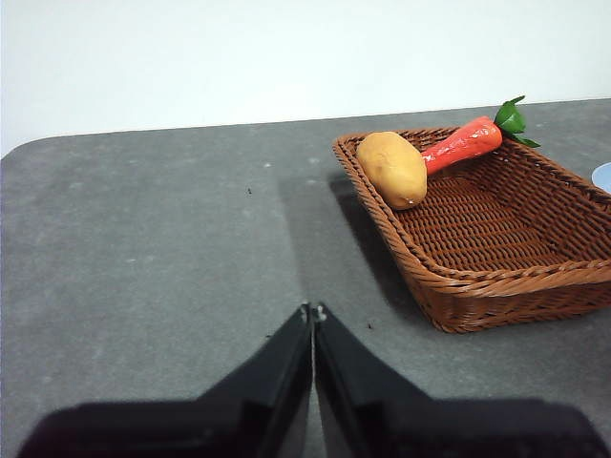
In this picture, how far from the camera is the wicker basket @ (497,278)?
Approximately 0.25 m

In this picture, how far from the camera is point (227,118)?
Approximately 0.74 m

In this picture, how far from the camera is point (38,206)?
Approximately 0.48 m

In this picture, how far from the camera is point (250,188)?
Approximately 0.52 m

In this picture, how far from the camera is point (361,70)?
Approximately 0.74 m

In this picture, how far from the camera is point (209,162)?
Approximately 0.59 m

